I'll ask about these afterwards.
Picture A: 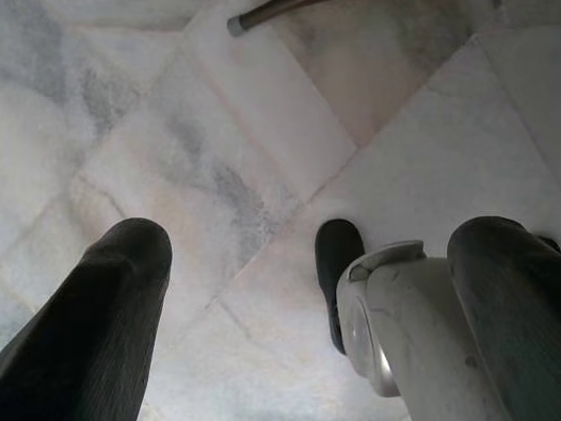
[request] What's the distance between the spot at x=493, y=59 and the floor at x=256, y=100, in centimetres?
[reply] 33.1 cm.
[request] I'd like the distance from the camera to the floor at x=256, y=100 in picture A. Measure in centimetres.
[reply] 61.2 cm.
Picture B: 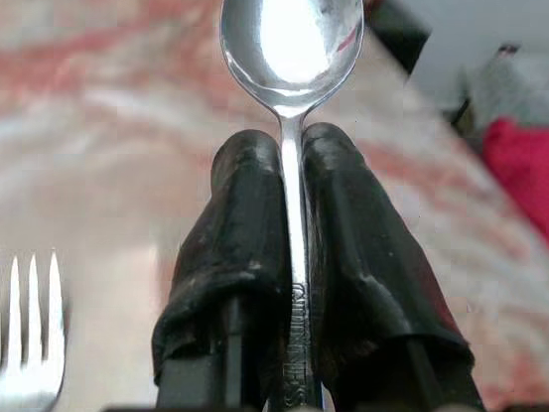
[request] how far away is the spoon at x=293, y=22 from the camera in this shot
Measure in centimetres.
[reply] 10.7 cm.
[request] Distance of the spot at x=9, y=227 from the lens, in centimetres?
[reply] 17.7 cm.
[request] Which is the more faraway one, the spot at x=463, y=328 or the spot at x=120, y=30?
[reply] The spot at x=120, y=30.
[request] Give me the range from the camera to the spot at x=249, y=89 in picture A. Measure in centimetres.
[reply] 61.2 cm.
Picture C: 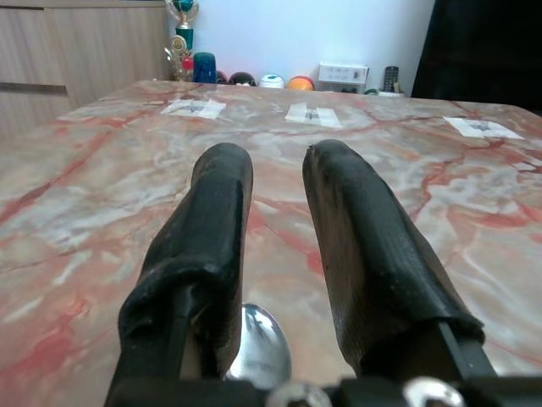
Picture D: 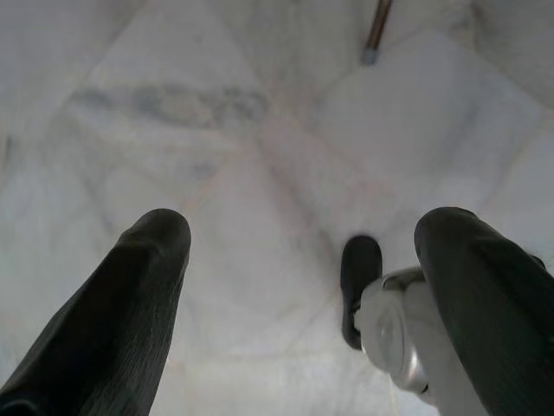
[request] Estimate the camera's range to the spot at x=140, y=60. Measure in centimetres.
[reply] 64.4 cm.
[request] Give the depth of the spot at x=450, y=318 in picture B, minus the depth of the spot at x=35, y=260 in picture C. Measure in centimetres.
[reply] -19.5 cm.
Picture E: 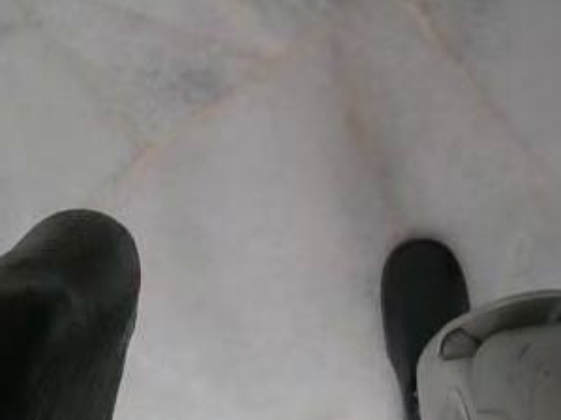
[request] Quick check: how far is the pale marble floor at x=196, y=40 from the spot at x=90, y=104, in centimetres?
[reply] 10.0 cm.
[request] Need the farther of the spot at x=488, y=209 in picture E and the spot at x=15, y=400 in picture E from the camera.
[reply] The spot at x=488, y=209 in picture E.
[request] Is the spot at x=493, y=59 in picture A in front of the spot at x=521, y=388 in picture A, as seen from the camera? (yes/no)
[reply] No.
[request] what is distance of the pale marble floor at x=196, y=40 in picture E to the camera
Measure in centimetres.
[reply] 62.1 cm.
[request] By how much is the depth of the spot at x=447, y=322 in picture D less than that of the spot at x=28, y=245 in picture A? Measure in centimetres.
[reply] 54.5 cm.
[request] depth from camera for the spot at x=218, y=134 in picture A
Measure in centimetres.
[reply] 61.5 cm.
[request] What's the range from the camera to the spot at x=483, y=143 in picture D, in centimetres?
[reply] 59.9 cm.
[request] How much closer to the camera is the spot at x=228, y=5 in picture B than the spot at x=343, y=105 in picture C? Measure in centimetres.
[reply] 60.7 cm.
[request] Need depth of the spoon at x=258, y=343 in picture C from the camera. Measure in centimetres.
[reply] 19.3 cm.
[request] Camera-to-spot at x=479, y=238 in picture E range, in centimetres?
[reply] 60.0 cm.
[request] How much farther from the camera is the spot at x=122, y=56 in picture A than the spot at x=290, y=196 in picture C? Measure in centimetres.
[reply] 25.5 cm.
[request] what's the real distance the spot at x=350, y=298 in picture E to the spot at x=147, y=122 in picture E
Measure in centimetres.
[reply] 21.6 cm.
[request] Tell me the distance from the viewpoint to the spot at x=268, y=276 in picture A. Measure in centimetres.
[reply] 61.6 cm.
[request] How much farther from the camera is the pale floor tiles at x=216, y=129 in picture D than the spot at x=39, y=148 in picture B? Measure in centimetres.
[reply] 41.5 cm.
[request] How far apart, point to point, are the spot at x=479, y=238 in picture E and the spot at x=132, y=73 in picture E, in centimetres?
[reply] 30.8 cm.
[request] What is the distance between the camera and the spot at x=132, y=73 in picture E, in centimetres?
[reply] 62.8 cm.
